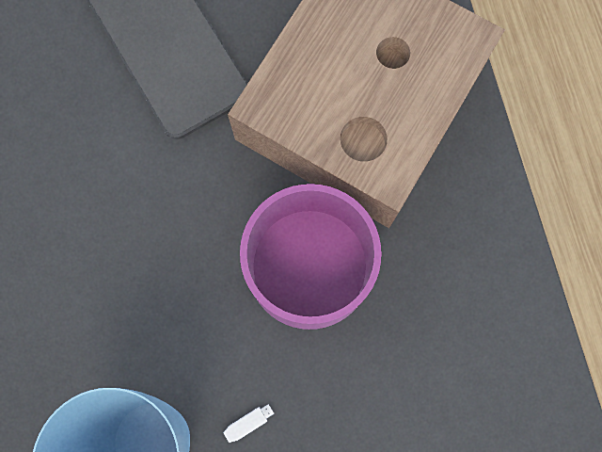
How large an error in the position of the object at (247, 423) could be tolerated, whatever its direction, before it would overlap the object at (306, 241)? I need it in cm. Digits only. 5.9
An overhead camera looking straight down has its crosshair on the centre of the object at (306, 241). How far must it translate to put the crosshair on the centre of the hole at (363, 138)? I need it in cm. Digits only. 9.3
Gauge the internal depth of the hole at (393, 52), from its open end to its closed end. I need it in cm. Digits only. 2.7
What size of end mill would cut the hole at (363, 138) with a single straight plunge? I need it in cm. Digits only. 3.4
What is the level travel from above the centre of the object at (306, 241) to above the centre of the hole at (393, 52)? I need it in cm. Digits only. 16.3
